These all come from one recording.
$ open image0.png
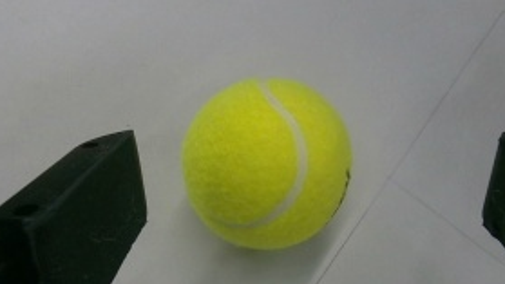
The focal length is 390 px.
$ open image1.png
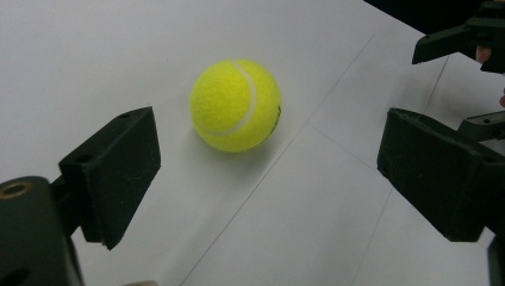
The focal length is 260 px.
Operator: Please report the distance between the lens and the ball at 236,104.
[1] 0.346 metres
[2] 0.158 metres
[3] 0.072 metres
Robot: [2] 0.158 metres
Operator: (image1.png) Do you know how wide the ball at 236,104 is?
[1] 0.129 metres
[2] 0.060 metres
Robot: [2] 0.060 metres
